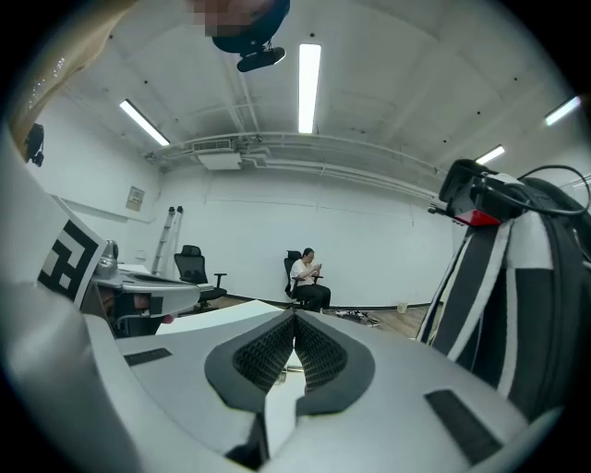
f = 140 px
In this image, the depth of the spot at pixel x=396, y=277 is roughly 2.76 metres.
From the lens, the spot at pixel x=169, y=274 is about 2.46 metres away.
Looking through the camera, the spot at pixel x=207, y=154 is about 2.19 metres away.
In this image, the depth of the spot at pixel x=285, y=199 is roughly 2.84 metres.
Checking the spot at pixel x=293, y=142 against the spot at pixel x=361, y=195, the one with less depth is the spot at pixel x=293, y=142.
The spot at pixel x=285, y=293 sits 2.66 metres from the camera.
